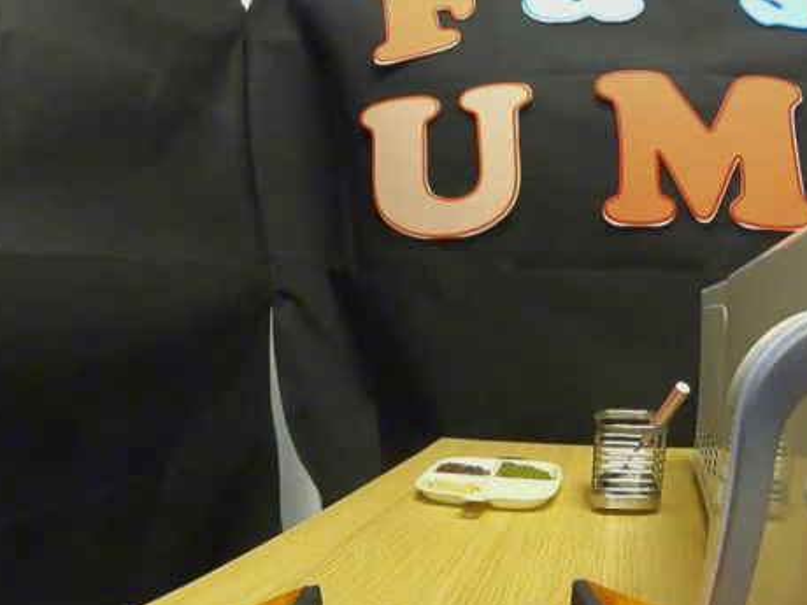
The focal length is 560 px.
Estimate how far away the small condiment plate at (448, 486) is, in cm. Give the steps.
Actual size ~ 16.2 cm
Edges: (420, 476), (558, 487)
Size in pixels = sqrt((558 - 420)**2 + (487 - 476)**2) = 138 px
Depth = focal length * actual size / size in pixels = 560 * 16.2 / 138 = 65.7 cm
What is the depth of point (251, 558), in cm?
42.2
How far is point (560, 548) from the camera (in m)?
0.466
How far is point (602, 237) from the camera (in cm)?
88.9
